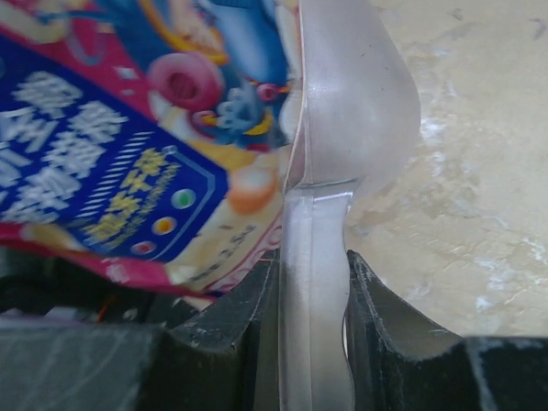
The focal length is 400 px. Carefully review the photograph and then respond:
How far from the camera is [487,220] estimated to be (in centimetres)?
27.2

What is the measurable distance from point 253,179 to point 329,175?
0.14 metres

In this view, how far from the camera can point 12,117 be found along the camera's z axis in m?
0.19

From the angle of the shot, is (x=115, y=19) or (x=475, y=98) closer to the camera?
(x=115, y=19)

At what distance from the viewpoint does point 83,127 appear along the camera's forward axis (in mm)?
201

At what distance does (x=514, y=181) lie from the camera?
0.27 meters

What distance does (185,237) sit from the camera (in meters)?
0.26

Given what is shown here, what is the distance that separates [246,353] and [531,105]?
0.30 metres

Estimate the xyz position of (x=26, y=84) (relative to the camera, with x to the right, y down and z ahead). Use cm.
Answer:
(-10.6, -5.2, 18.3)

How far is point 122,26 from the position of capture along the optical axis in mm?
184

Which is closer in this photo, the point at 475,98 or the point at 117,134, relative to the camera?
the point at 117,134

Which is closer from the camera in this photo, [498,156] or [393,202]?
[498,156]

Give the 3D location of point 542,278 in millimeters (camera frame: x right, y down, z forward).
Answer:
(176, 48, 241)

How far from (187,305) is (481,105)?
1.139ft

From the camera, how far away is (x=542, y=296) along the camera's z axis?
0.783ft

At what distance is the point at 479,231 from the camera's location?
0.899ft

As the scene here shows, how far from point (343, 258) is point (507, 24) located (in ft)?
0.95

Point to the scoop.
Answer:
(353, 96)
